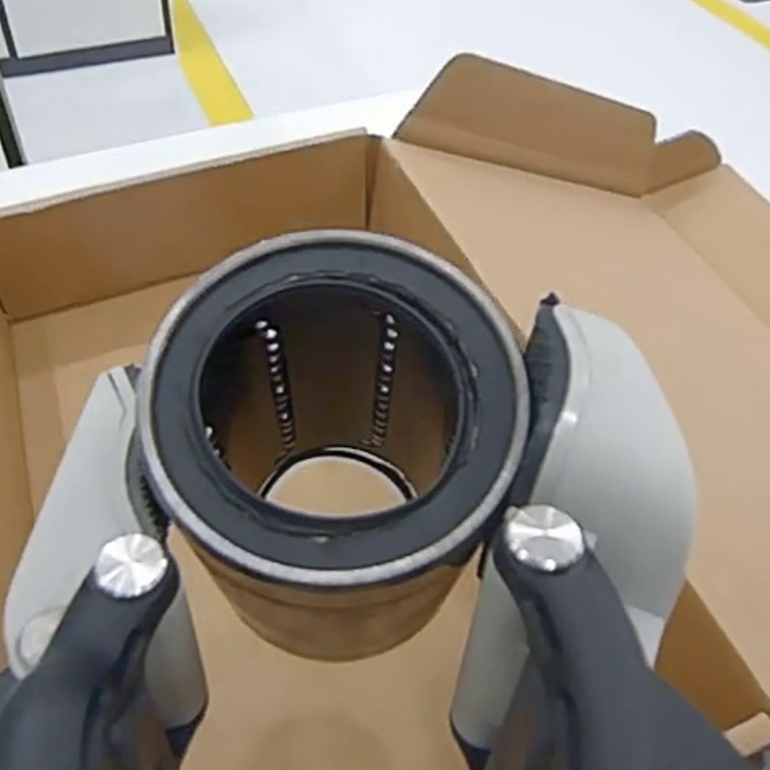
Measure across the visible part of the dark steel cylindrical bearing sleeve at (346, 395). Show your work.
Physical span ~ 5.4 cm
Edges: (219, 580), (440, 260)
Apparent span = sqrt((440 - 219)**2 + (580 - 260)**2) = 389 px
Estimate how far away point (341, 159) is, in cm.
40.9
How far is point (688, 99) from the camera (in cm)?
172.3
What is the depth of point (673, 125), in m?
1.646
